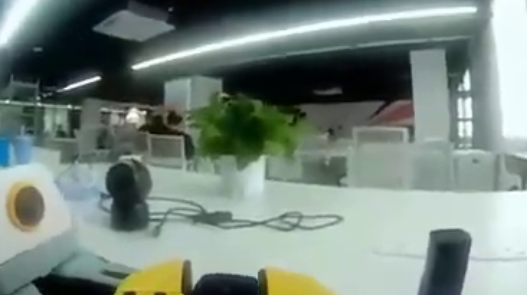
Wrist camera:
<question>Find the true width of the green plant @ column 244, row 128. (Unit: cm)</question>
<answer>It's about 17.9 centimeters across.</answer>
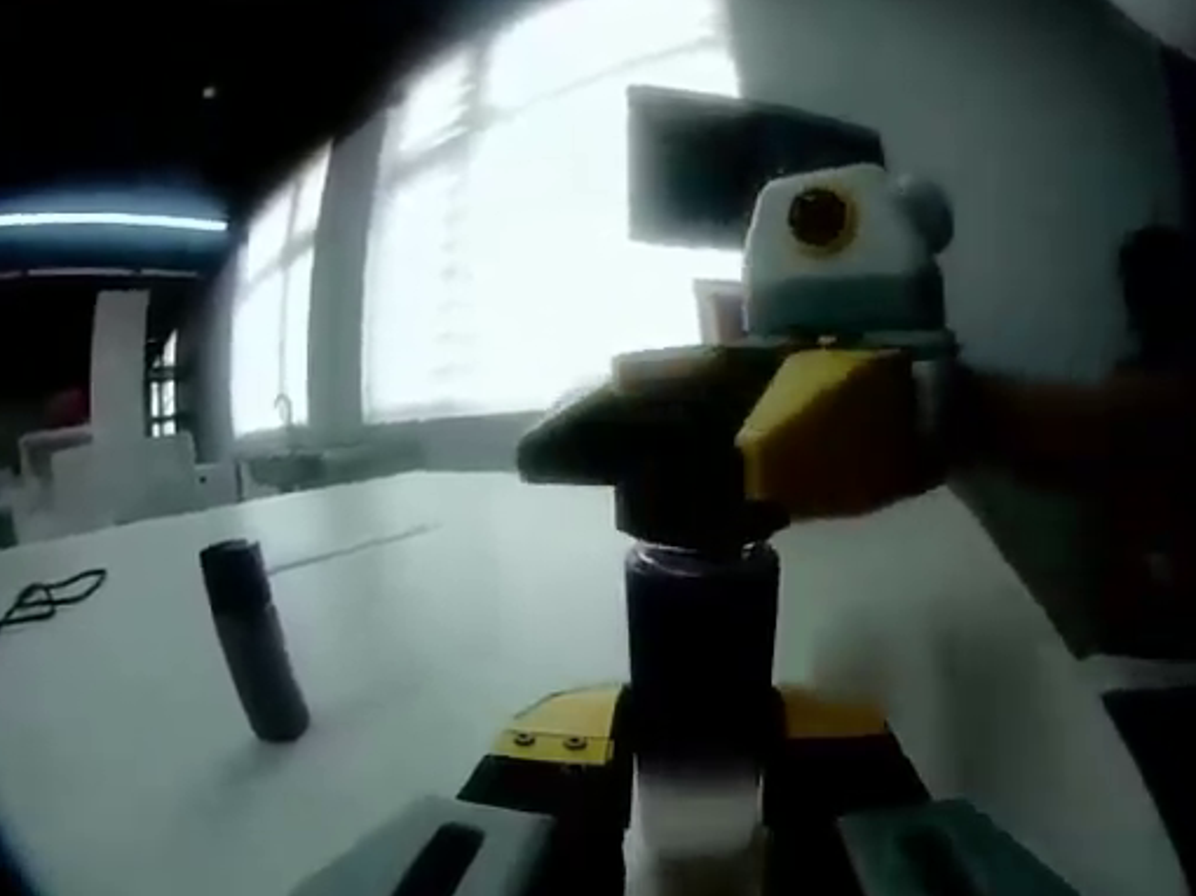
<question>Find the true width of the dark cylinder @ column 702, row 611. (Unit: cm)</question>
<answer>It's about 3.0 centimeters across.</answer>
